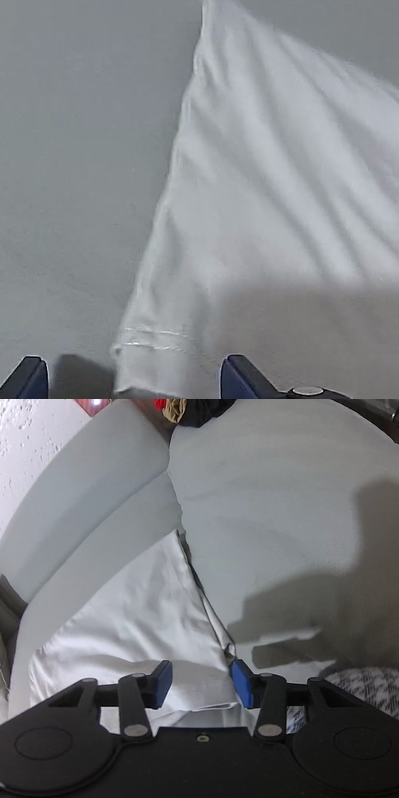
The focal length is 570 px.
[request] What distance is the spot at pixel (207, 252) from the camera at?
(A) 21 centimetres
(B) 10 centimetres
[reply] A
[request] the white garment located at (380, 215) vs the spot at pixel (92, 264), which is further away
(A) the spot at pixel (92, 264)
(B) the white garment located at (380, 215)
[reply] B
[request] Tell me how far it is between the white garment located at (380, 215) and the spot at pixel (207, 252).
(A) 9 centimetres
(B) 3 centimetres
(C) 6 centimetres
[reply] A
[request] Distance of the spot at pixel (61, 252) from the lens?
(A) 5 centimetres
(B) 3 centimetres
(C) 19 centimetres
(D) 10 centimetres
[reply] C
